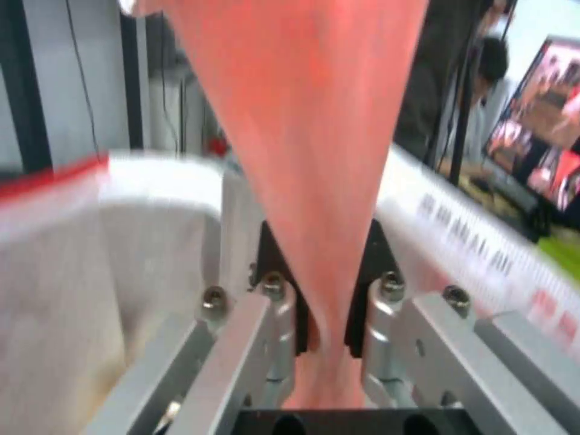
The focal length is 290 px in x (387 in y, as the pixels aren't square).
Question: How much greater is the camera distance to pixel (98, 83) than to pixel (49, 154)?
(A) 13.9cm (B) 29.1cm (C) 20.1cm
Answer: C

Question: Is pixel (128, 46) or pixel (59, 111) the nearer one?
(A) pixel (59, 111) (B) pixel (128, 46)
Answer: A

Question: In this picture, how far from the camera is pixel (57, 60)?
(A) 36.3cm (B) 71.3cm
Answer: B

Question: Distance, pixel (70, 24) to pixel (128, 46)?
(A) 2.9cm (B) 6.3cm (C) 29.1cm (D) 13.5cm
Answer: C

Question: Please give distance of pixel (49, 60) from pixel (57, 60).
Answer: 3.1cm

